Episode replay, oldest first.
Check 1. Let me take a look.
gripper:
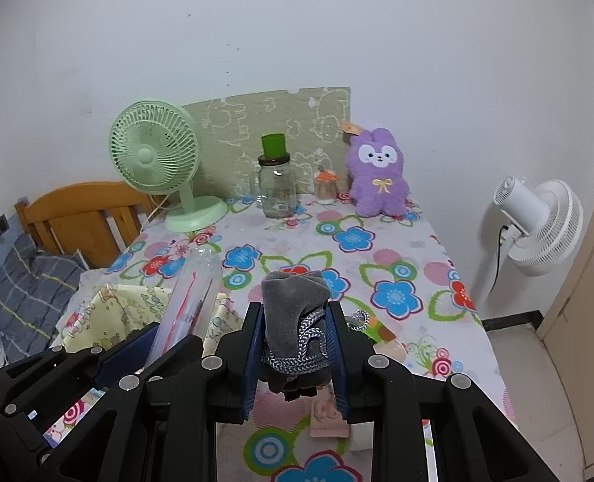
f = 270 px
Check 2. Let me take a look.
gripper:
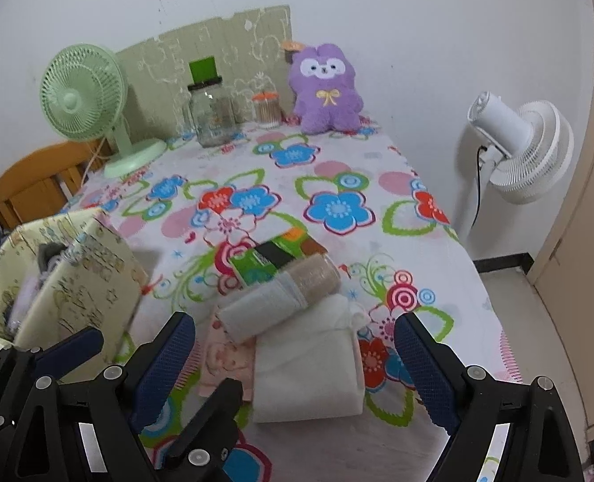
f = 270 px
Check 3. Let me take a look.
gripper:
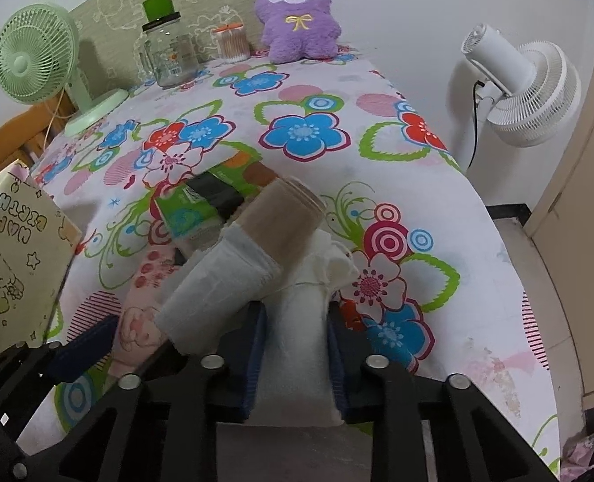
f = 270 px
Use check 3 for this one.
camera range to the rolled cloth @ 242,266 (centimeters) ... 11.0
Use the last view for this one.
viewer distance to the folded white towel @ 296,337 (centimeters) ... 10.0
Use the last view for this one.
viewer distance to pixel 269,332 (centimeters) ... 10.2
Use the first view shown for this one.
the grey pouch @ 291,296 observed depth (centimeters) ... 10.7
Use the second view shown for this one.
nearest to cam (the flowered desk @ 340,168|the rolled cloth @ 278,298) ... rolled cloth
